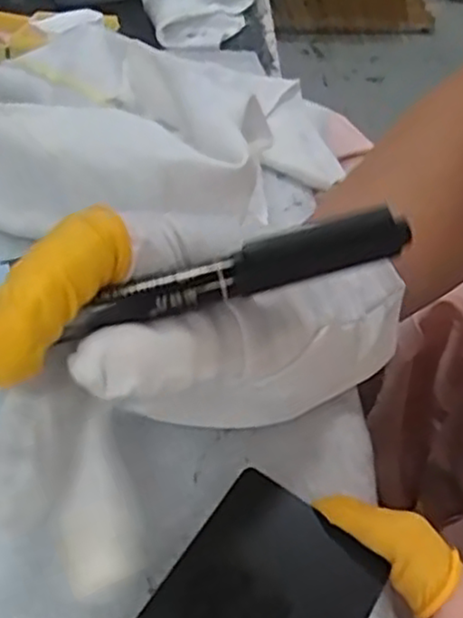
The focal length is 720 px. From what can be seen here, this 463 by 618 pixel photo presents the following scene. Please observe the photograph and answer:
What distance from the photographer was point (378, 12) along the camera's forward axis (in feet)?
6.93

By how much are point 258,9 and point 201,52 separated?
0.273 ft

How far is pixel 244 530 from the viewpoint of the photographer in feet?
0.71

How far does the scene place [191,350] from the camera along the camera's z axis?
0.18 metres

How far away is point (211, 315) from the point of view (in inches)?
7.15

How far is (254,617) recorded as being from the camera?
201mm

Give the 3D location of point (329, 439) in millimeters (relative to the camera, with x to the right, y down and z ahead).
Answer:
(34, 46, 253)

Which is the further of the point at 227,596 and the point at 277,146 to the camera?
the point at 277,146

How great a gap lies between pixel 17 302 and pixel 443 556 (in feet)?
0.47

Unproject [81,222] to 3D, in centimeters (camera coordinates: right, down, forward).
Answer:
(-3.6, -2.1, 17.5)

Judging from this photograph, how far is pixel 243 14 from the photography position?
1.580 feet

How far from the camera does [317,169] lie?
369mm

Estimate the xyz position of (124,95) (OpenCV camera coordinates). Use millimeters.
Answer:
(-51, -101, 344)

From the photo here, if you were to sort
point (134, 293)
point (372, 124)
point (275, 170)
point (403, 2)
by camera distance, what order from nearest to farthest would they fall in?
1. point (134, 293)
2. point (275, 170)
3. point (372, 124)
4. point (403, 2)

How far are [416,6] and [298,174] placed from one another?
6.609 feet

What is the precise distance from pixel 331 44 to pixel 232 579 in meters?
2.03

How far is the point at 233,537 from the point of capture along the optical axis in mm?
215

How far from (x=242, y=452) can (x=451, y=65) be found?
203.8 centimetres

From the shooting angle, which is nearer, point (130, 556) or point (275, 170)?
point (130, 556)

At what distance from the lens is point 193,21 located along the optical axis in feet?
1.49

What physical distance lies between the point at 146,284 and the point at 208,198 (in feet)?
0.44

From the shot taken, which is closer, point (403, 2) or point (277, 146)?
point (277, 146)

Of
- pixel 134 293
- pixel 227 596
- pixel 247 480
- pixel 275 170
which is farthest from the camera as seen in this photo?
pixel 275 170
